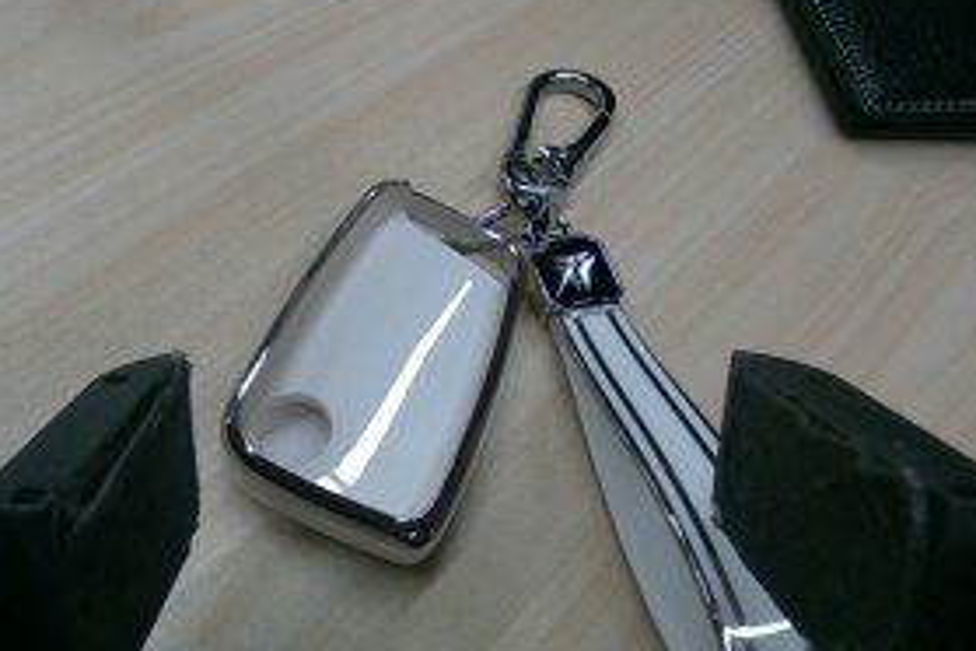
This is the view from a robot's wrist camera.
To pick up the key fob, how wide is it across?
3.9 centimeters.
Say the depth of the key fob.
12.5 centimeters.
